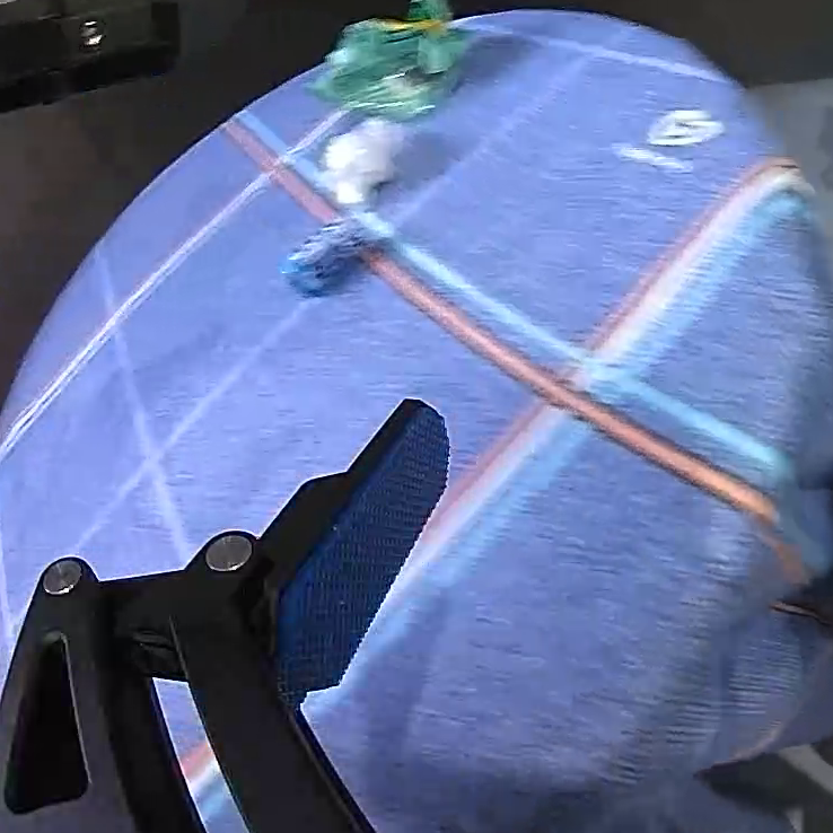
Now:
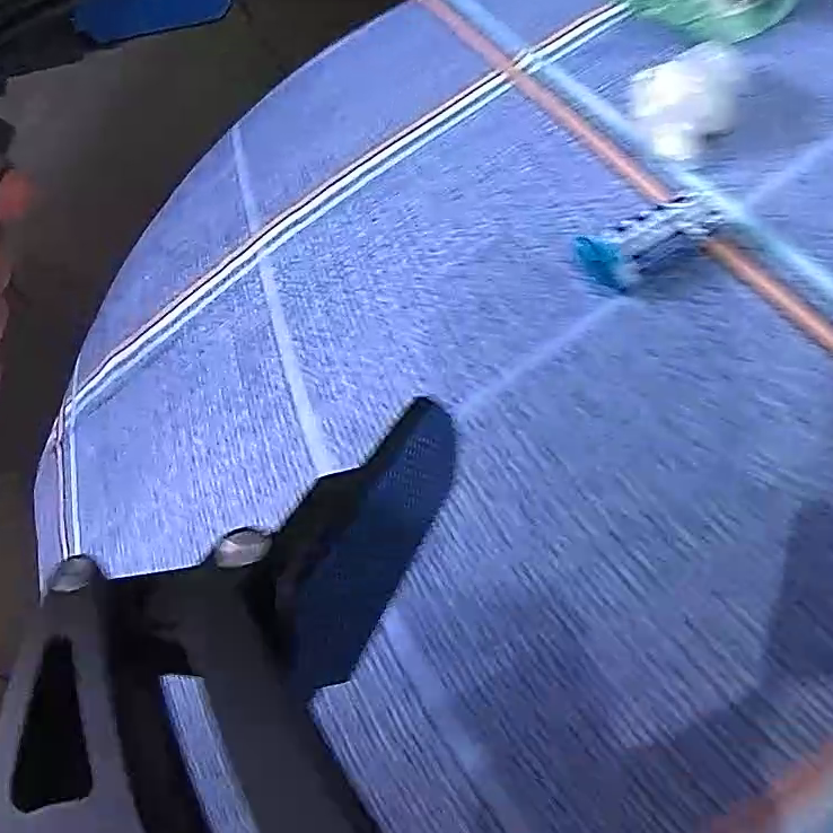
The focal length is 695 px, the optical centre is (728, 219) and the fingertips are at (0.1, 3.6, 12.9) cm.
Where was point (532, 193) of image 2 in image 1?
[272, 245]
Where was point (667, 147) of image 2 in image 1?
[347, 196]
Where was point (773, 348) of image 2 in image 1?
[389, 310]
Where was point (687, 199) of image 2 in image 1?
[343, 222]
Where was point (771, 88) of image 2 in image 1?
[429, 144]
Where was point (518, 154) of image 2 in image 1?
[269, 221]
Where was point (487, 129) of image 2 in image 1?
[255, 210]
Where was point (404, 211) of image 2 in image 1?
[200, 274]
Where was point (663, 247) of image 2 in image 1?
[328, 257]
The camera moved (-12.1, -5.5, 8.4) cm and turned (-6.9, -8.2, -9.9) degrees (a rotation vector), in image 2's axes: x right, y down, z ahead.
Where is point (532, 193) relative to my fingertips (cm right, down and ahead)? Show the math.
Same point in image 1: (272, 245)
Lens distortion: too large to triangulate
Depth by eye ≈ 27.3 cm
Right of the camera ≈ -7.9 cm
Down from the camera ≈ -1.0 cm
From the fingertips = (right, down, depth) − fingertips = (-7.9, -1.0, 27.3) − (0.1, 3.6, 12.9) = (-8.0, -4.6, 14.4) cm
If I closed now, would that point be between the fingertips? no
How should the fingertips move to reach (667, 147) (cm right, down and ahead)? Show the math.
Same point in image 1: (347, 196)
Lens distortion: too large to triangulate
Depth by eye ≈ 26.2 cm
Right of the camera = (x − centre x) × depth / focal length = (667 − 728) × 26.2 / 695 = -2.3 cm
Down from the camera = (y − centre y) × depth / focal length = (147 − 219) × 26.2 / 695 = -2.7 cm
From the fingertips = (right, down, depth) − fingertips = (-2.3, -2.7, 26.2) − (0.1, 3.6, 12.9) = (-2.4, -6.3, 13.3) cm
If I closed now, would that point be between the fingertips? no
